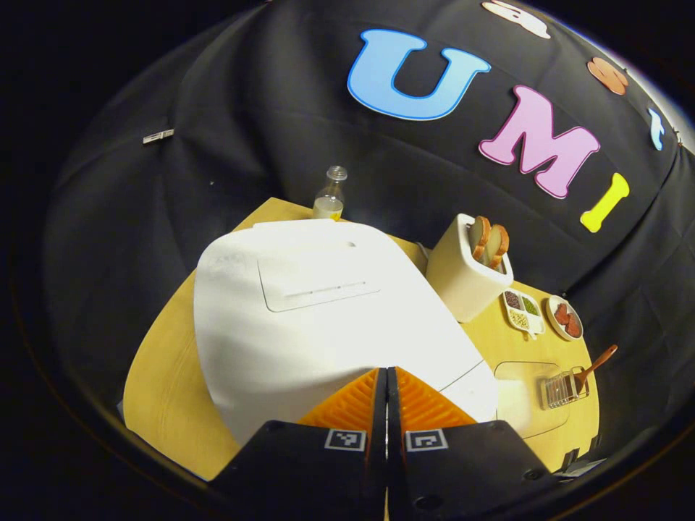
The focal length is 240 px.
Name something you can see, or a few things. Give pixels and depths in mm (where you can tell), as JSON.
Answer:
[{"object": "white rice cooker", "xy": [324, 312], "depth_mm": 188}, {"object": "wooden spoon", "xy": [596, 364]}, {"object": "wooden table", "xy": [165, 383]}, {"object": "pale rounded container", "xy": [523, 398]}]

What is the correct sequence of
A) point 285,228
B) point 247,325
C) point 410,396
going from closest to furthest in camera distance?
point 410,396 → point 247,325 → point 285,228

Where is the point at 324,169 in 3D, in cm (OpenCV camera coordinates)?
(-6.7, -26.9, 56.6)

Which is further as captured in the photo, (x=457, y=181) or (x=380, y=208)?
(x=380, y=208)

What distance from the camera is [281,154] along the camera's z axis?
0.542 m

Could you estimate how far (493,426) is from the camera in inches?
2.11

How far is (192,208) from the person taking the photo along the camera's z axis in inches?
25.69

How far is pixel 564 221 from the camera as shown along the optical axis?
20.64 inches

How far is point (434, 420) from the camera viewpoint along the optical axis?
7.6 centimetres

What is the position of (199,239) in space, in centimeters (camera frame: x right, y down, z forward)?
(-55.3, -9.0, 73.0)

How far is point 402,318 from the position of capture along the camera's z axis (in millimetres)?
192

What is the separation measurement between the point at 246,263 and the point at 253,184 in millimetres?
509

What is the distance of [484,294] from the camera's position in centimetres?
36.8

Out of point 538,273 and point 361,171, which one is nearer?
point 361,171

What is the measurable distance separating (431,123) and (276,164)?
1.367ft

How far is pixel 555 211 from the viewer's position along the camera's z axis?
0.513m

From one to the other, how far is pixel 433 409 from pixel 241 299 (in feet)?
0.558

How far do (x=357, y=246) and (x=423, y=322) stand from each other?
0.122 metres
